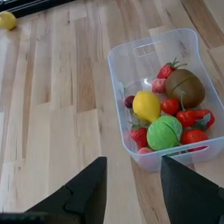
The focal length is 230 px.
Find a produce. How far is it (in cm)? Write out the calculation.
Pixel: (164, 132)
Edges: (147, 136), (181, 127)
Size in the image = sqrt((181 - 147)^2 + (136 - 127)^2) = 35 px
Real size: about 4.7 cm
Distance = focal length * real size / size in the image = 230 * 4.7 / 35 = 30.9 cm
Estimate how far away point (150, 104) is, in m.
0.342
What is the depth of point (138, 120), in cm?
36.8
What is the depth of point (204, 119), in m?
0.316
